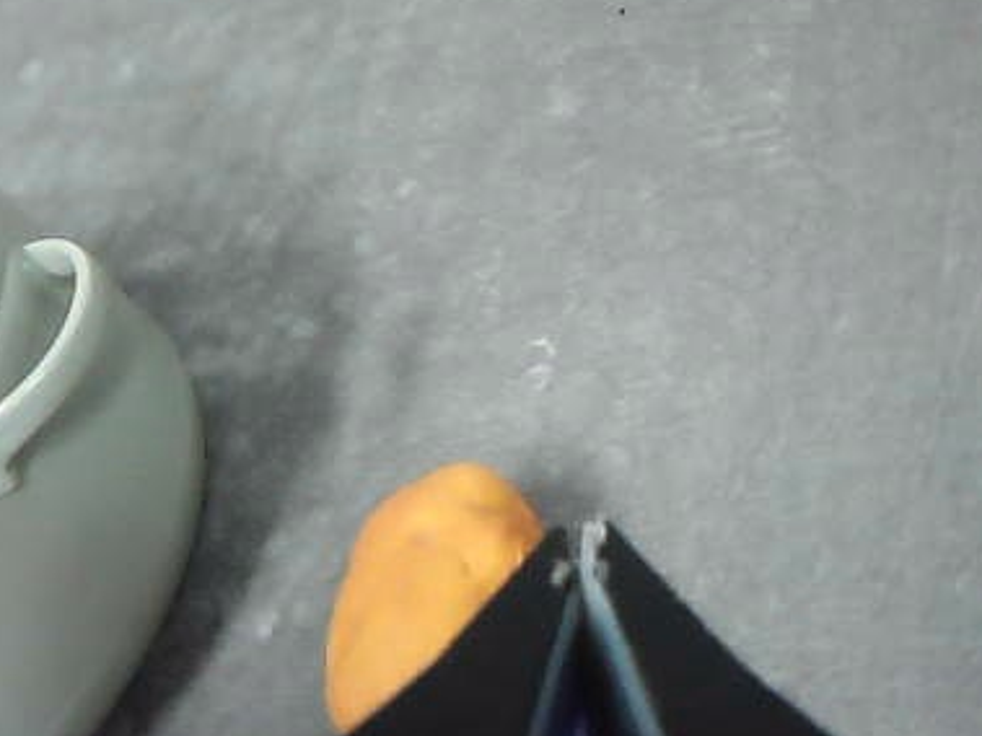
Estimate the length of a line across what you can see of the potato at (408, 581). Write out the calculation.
Actual size ≈ 7.0 cm
Endpoints: (324, 679), (501, 475)
Size in pixels = sqrt((501 - 324)^2 + (679 - 475)^2) = 270 px
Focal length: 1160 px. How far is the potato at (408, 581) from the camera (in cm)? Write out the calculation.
Depth = focal length * actual size / size in pixels = 1160 * 7.0 / 270 = 30.1 cm
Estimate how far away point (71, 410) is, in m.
0.337
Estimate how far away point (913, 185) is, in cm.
39.2
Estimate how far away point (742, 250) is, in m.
0.403
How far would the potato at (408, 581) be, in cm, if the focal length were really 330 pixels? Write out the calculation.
Depth = focal length * actual size / size in pixels = 330 * 7.0 / 270 = 8.6 cm
